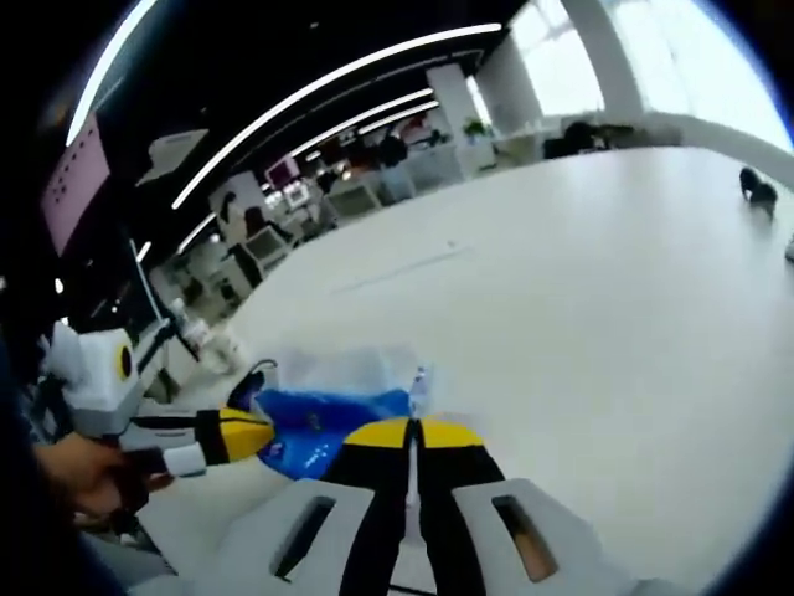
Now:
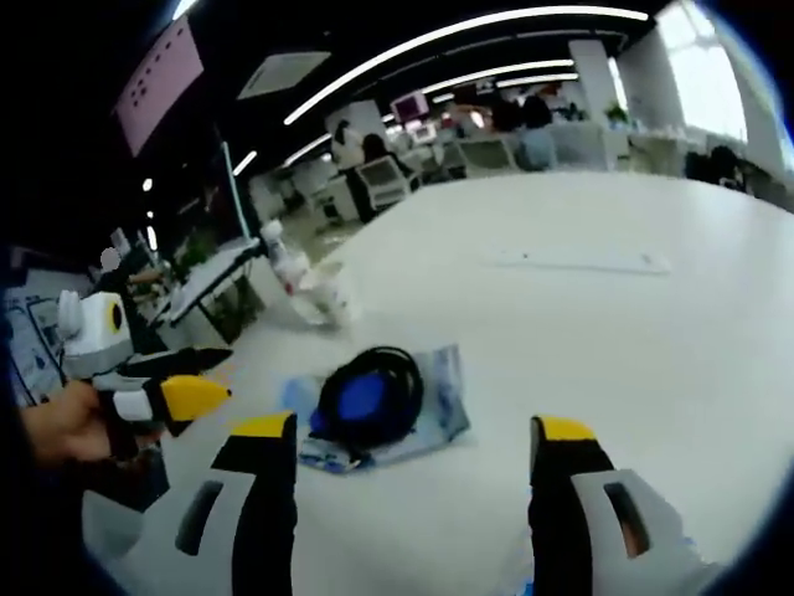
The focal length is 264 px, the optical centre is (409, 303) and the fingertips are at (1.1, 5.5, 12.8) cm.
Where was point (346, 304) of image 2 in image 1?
[237, 348]
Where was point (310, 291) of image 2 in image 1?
[210, 343]
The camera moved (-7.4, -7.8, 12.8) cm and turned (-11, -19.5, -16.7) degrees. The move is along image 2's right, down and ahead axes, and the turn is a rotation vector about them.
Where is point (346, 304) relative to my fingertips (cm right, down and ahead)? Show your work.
Match in image 1: (237, 348)
Lens distortion: large, but it has little effect on this depth
With the camera's turn undone = (237, 348) rotated by (11, 19.5, 16.7) degrees = (346, 262)
Shift in y = 262 - 304 = -42 px
Pixels from centre = 262 - 303 = -41 px
Depth = (focal length * move down - pixels from centre * move ahead) / shift = (264 * (-7.8) - (-41) * 12.8) / (-42) = (-2059.2 - (-524.8)) / (-42) = -1534.4 / (-42) = 36.5 cm
Right of the camera ~ -8.9 cm
Down from the camera ~ 0.2 cm
Offset = (right, down, depth) - fingertips = (-8.9, 0.2, 36.5) - (1.1, 5.5, 12.8) = (-10.0, -5.3, 23.7) cm
Between the fingers? no
